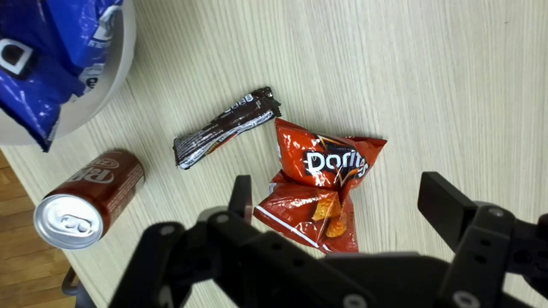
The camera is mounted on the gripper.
**If the photo were cut along a vertical line running between the dark-wrapped bar at (226,128) and the soda can at (92,198), which piece would hold the dark-wrapped bar at (226,128), the left or right one?
(A) left
(B) right**
(B) right

**Does the soda can at (92,198) sit sideways between the dark-wrapped bar at (226,128) and the image's right edge?
(A) no
(B) yes**
(A) no

